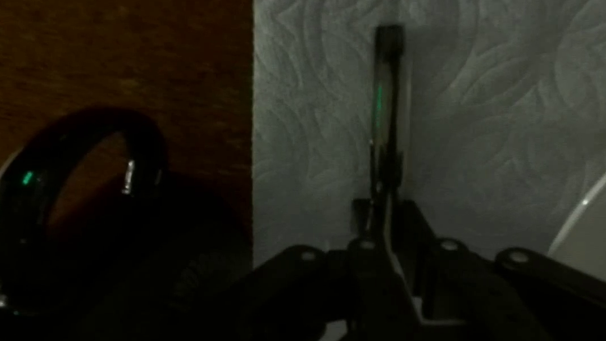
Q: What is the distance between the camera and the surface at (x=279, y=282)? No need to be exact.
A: The camera is 11 cm from the surface at (x=279, y=282).
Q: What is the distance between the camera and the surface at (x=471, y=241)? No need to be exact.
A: The camera is 17 cm from the surface at (x=471, y=241).
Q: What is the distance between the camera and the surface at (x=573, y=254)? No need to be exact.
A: The camera is 16 cm from the surface at (x=573, y=254).
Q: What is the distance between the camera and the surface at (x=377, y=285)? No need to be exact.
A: The camera is 10 cm from the surface at (x=377, y=285).
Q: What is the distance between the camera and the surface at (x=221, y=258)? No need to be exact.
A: The camera is 16 cm from the surface at (x=221, y=258).
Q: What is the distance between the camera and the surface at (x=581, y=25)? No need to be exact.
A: The camera is 13 cm from the surface at (x=581, y=25).
